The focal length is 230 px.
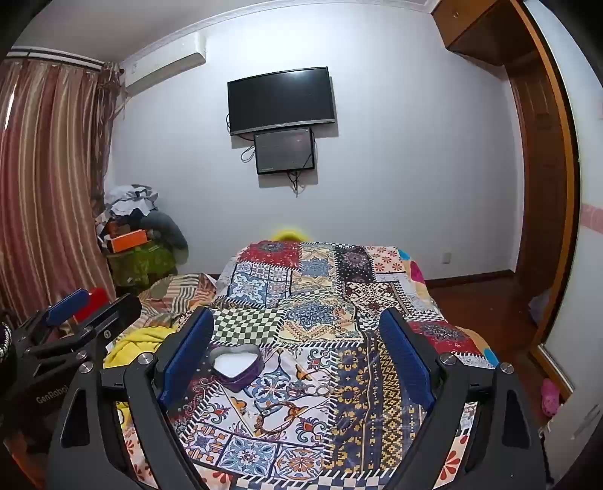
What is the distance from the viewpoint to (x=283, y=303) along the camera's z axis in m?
0.689

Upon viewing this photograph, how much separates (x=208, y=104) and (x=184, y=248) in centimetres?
118.7

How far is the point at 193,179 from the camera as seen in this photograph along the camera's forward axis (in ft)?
5.369

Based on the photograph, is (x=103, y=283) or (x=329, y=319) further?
(x=103, y=283)

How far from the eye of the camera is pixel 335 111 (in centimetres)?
137.1

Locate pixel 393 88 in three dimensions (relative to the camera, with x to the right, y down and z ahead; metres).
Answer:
(0.707, -1.151, 1.257)

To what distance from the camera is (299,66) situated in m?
1.291

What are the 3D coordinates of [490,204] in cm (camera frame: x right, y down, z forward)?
(161.7, -37.4, 138.8)

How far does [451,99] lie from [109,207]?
9.073 feet

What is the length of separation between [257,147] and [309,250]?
899 millimetres

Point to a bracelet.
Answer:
[279, 409]

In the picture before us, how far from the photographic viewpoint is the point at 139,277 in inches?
56.14

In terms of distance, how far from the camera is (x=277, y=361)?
39.5 cm

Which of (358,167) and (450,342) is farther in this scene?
(358,167)

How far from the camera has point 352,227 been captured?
1.618m

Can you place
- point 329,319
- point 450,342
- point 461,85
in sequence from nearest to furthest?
point 450,342 < point 329,319 < point 461,85

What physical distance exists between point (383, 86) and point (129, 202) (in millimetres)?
2036

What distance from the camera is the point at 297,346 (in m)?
0.415
